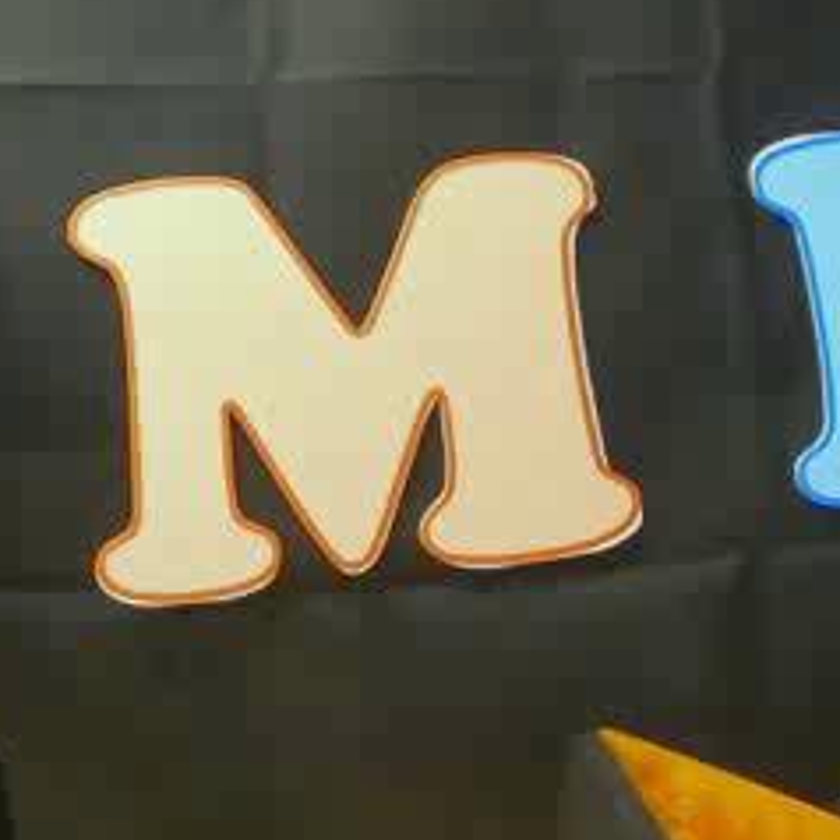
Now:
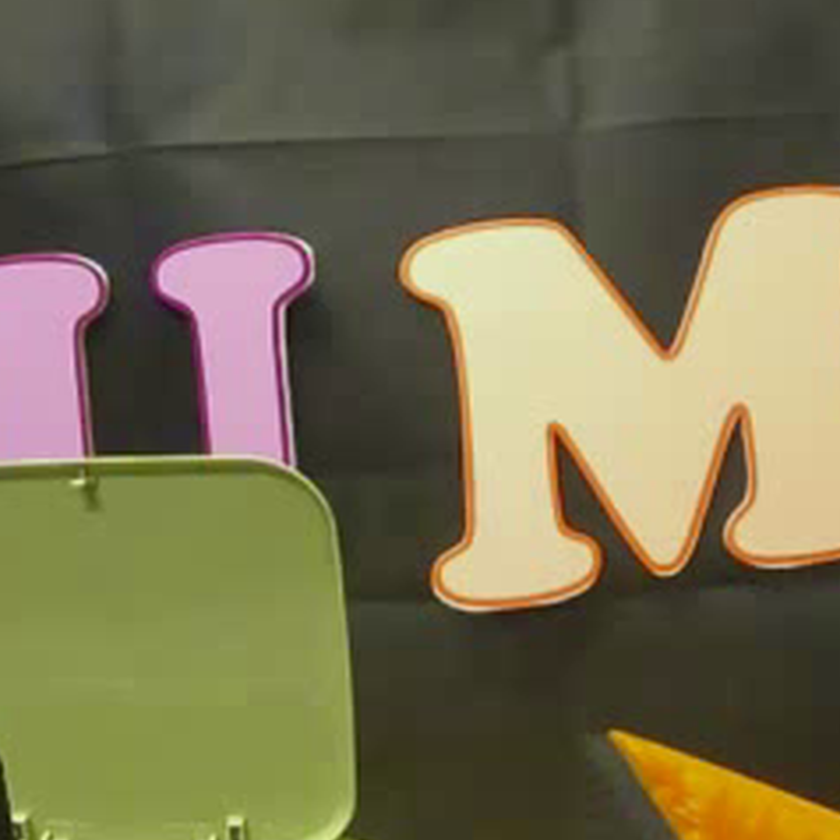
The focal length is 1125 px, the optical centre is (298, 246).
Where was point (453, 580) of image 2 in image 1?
[118, 571]
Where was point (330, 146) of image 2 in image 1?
[4, 92]
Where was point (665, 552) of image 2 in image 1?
[353, 547]
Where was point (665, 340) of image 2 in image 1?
[356, 315]
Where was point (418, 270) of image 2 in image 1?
[87, 228]
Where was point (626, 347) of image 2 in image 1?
[313, 321]
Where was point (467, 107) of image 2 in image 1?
[156, 55]
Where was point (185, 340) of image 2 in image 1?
out of view
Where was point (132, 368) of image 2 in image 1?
out of view
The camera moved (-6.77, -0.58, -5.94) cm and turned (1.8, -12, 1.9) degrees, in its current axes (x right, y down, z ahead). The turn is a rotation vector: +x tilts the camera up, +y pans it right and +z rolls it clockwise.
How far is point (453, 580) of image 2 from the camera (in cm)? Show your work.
In image 1: (118, 571)
Lens distortion: too large to triangulate
Depth by eye ≈ 73.2 cm
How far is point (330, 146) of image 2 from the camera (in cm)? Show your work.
In image 1: (4, 92)
Lens distortion: too large to triangulate
Depth by eye ≈ 80.8 cm
